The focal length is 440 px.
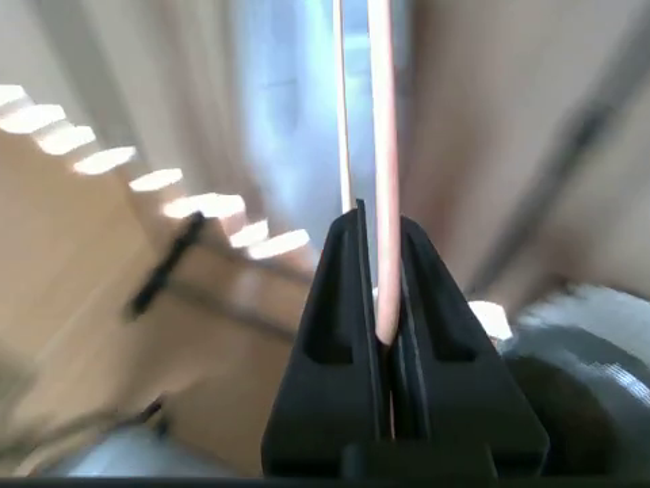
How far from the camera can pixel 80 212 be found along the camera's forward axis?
4.216ft

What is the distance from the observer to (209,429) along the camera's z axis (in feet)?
3.391

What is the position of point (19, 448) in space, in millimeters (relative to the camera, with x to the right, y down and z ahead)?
(-694, 464, 1014)

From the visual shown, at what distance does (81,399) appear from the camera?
1.064m

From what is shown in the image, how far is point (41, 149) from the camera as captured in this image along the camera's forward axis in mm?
1374

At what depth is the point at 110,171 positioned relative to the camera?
1.342 metres

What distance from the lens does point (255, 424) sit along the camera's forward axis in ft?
3.401

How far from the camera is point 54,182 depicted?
1.326m

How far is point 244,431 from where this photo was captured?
3.381ft

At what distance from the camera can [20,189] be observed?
1315mm

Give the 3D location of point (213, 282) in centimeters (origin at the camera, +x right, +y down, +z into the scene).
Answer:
(-30.1, 10.4, 120.0)
